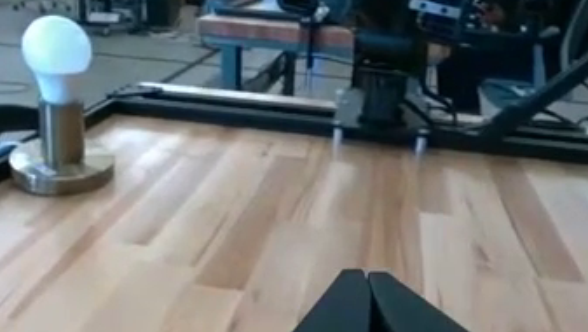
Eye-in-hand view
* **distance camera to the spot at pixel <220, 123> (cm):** 80
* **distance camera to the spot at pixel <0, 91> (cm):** 417
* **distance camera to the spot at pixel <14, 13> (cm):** 593
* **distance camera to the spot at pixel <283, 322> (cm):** 39
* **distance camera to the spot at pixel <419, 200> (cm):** 59
